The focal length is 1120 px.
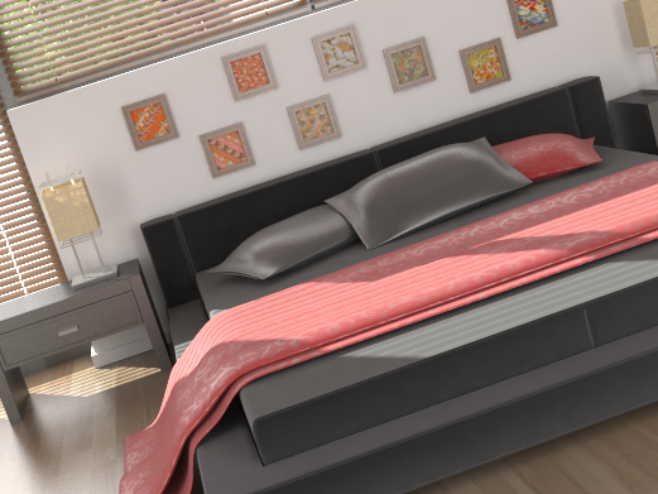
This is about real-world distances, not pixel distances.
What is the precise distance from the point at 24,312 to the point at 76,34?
1.34 meters

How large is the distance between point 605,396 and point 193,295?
8.00ft

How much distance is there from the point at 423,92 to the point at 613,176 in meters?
1.31

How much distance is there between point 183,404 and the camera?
3.31 metres

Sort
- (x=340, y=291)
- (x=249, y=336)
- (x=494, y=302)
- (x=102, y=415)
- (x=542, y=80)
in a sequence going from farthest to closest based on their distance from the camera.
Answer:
1. (x=542, y=80)
2. (x=102, y=415)
3. (x=340, y=291)
4. (x=249, y=336)
5. (x=494, y=302)

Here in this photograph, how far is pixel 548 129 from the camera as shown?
16.6 feet

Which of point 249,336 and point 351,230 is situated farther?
point 351,230

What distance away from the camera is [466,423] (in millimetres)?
2759

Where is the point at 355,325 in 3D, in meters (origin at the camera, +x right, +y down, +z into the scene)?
(0.08, 0.23, 3.21)

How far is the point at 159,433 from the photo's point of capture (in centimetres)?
371

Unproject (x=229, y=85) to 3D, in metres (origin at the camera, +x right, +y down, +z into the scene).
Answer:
(-0.44, -0.71, 4.95)

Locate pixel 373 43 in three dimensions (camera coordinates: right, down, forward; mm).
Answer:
(197, -908, 5040)

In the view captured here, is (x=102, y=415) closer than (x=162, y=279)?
Yes

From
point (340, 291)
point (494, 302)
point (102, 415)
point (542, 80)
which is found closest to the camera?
point (494, 302)

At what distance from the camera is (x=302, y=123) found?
503 cm

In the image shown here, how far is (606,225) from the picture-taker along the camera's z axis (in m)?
3.40

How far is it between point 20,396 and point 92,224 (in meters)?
0.80

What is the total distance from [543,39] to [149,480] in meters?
2.93

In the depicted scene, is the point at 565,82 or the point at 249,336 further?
the point at 565,82

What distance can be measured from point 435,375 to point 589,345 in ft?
1.39

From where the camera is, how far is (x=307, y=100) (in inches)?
198

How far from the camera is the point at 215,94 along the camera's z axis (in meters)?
4.95

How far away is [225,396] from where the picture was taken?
316 cm
